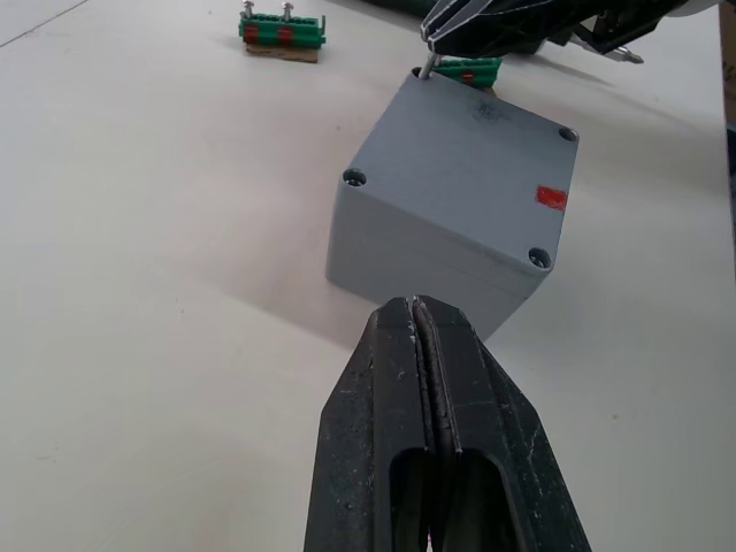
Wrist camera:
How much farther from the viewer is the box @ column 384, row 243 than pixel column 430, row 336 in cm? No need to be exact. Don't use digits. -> Eight centimetres
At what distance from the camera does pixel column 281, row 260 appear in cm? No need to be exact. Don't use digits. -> Nineteen centimetres
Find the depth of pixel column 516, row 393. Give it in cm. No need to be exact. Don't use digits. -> Seven centimetres
